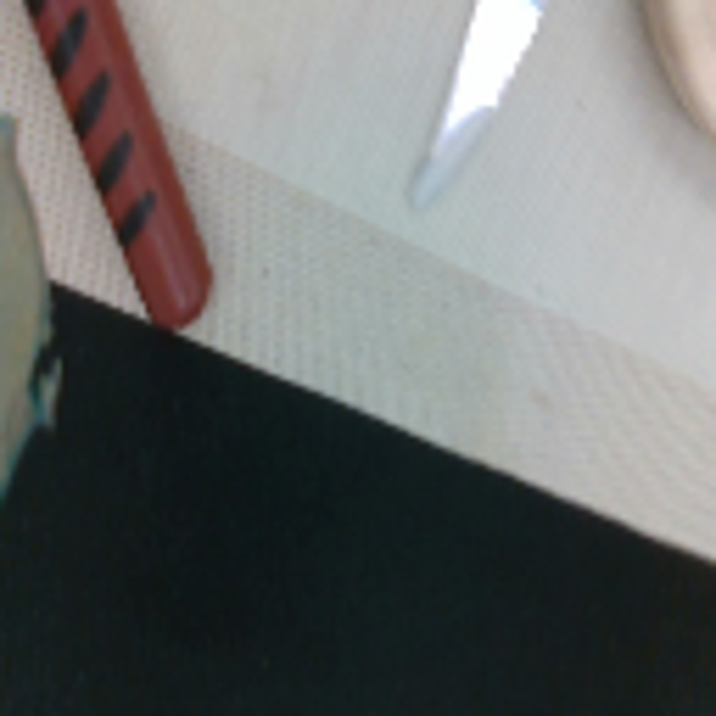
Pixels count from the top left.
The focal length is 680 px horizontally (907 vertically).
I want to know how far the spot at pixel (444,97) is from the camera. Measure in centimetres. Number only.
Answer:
17.8
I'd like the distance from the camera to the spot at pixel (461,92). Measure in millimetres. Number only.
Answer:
177
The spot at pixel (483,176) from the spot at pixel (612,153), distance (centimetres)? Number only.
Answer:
3.4
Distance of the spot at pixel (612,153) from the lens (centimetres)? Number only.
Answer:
18.1
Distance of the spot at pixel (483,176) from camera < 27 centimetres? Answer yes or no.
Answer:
yes
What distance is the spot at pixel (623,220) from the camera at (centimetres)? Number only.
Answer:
18.6
